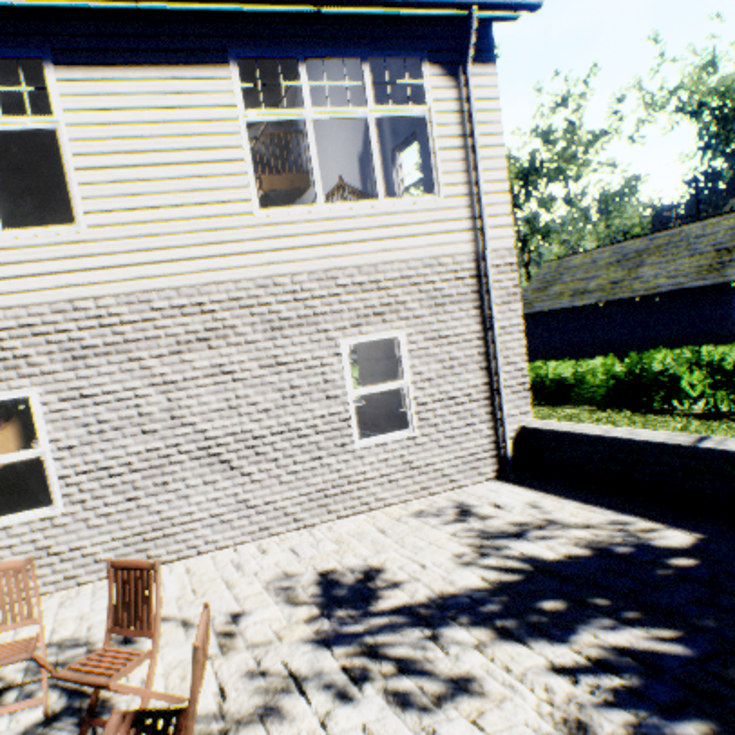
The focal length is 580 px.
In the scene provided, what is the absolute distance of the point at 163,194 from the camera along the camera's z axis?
24.1 ft

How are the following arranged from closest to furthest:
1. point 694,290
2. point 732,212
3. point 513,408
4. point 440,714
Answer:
point 440,714
point 513,408
point 694,290
point 732,212

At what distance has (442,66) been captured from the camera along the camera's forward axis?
29.6ft

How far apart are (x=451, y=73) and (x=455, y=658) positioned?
8.01 meters

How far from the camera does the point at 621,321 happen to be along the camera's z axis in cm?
2289

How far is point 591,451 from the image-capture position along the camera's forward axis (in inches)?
325

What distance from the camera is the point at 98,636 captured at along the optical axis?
5.30m

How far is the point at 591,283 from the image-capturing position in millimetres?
24950

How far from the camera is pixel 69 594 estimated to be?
21.3 ft

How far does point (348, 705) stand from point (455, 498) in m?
4.92

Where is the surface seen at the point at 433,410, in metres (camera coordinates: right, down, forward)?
(0.96, 0.69, 8.90)

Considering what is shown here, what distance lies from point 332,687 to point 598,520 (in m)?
4.16

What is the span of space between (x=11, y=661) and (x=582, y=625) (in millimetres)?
4460

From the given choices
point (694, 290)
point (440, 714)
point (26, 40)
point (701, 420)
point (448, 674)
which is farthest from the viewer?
point (694, 290)

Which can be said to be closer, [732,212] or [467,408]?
[467,408]

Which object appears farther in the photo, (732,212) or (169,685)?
(732,212)

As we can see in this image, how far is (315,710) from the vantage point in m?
3.83

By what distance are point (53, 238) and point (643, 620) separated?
285 inches

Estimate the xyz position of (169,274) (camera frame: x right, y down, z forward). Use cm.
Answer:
(-255, -116, 733)

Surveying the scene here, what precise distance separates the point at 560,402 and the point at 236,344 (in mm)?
17005

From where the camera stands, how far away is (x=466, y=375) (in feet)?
30.0

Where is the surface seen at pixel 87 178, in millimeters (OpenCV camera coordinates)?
(-3400, -2256, 6966)
